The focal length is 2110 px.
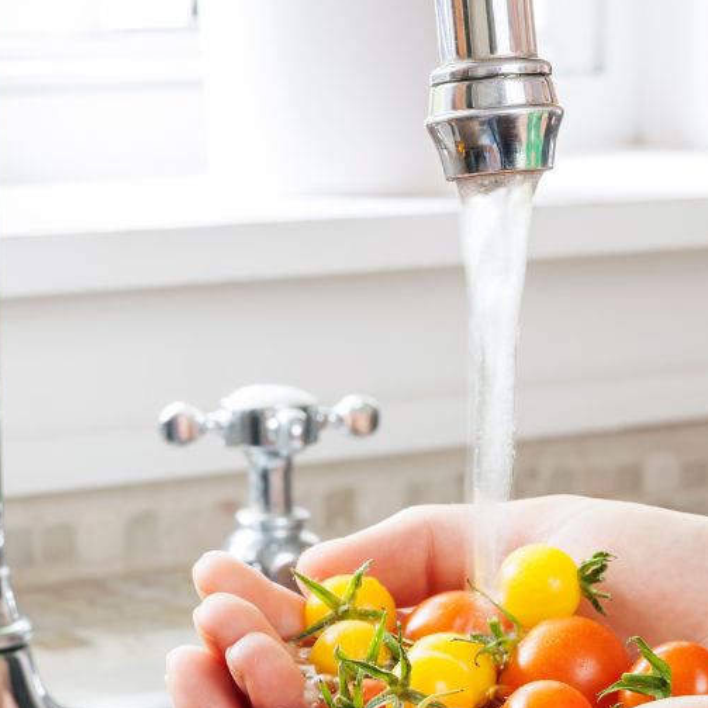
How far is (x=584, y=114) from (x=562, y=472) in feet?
1.27

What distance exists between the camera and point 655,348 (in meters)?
1.26

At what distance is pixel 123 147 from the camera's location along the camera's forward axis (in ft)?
4.45

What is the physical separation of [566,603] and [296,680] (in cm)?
14

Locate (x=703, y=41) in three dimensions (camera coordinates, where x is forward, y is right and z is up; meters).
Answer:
(1.52, 0.25, 0.22)

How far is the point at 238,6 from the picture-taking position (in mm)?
1197

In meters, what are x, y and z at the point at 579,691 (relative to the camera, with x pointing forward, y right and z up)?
(0.75, 0.08, -0.12)

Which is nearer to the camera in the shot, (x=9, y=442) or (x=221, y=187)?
(x=9, y=442)

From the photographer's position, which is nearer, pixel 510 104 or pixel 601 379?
pixel 510 104

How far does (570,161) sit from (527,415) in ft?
1.03

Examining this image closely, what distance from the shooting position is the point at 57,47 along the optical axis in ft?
4.49

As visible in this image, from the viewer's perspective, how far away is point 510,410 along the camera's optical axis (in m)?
0.59

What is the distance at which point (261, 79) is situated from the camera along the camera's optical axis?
3.96ft

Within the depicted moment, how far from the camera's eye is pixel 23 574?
1.10 m

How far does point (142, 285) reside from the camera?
3.44 ft

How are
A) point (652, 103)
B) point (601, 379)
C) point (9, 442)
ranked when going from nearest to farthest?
point (9, 442)
point (601, 379)
point (652, 103)

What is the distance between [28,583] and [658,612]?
372 mm

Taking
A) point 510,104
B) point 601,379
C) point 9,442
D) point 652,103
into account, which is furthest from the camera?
point 652,103

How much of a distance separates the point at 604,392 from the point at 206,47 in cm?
31

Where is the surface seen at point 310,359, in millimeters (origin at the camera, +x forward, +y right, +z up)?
(1138, -24, -3)

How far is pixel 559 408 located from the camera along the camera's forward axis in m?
1.22

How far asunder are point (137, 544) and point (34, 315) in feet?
0.51

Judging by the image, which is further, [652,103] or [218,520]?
[652,103]
